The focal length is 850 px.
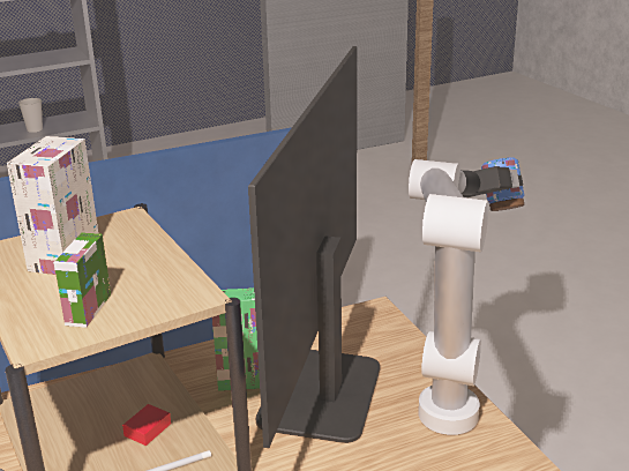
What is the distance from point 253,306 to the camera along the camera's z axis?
1355mm

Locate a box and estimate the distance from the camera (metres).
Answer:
(52, 199), 1.125 metres

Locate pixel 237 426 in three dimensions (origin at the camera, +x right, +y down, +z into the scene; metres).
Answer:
(-0.108, 0.266, 1.193)

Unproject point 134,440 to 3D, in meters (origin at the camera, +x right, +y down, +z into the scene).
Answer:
(-0.274, 0.311, 1.295)

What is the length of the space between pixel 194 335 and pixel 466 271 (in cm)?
93.3

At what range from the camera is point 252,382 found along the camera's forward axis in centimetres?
142.2

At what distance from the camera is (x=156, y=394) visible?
1.398 m

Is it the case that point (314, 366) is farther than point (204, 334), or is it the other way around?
point (204, 334)

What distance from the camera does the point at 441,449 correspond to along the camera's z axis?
4.238ft

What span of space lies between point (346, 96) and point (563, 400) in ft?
4.390

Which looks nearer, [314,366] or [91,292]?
[91,292]

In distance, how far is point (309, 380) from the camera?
1.431 metres

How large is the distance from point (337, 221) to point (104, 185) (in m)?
0.565

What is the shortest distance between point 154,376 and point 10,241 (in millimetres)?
339

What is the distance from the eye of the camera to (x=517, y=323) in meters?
2.698

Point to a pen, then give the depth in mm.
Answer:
[166,468], 1233 mm

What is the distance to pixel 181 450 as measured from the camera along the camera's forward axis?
4.187ft

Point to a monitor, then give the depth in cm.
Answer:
(309, 273), 123.5 cm

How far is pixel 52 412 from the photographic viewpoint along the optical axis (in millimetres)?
1360
